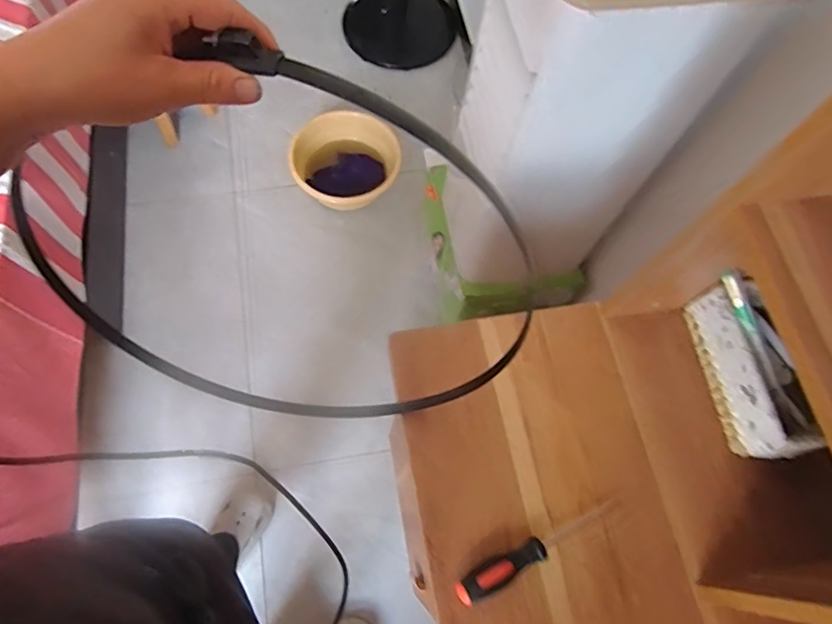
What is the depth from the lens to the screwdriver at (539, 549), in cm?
55.1
